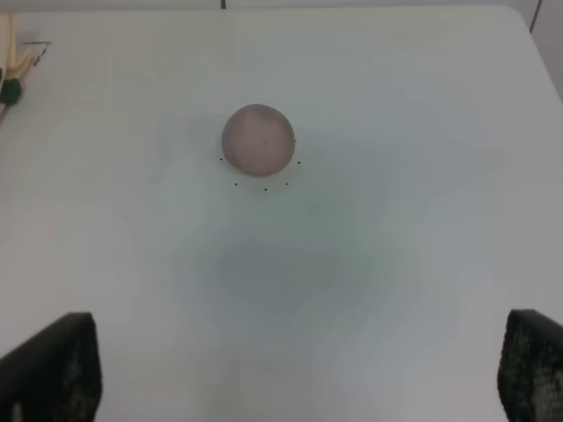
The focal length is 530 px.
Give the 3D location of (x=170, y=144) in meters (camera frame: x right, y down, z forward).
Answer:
(-0.112, -0.066, 0.530)

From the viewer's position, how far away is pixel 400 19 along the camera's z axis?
0.67 metres

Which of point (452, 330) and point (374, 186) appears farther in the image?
point (374, 186)

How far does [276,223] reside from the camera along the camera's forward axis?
46.4 centimetres

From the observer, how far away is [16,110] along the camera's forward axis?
56.4 centimetres

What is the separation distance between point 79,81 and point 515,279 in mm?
484

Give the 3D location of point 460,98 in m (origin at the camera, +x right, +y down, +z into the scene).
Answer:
(0.188, -0.121, 0.573)

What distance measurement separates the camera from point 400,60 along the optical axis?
0.62m

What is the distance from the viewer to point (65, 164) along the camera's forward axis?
51.2cm

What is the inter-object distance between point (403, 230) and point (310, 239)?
8.0 cm

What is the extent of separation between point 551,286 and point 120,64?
494 mm

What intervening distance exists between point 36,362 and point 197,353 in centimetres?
30.8

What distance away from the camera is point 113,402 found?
14.38 inches

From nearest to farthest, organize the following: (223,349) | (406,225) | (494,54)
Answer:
1. (223,349)
2. (406,225)
3. (494,54)

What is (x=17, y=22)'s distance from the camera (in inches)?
26.44

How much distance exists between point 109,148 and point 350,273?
0.880 ft

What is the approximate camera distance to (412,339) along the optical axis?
39.3 centimetres

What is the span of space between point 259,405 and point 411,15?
0.53 m

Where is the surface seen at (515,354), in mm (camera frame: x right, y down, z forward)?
(47, 29, 109)

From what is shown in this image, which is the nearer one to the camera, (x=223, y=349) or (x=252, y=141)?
(x=223, y=349)

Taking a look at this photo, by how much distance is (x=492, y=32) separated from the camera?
0.66 m

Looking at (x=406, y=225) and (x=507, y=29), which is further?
(x=507, y=29)

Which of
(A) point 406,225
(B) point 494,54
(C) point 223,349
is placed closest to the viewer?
(C) point 223,349
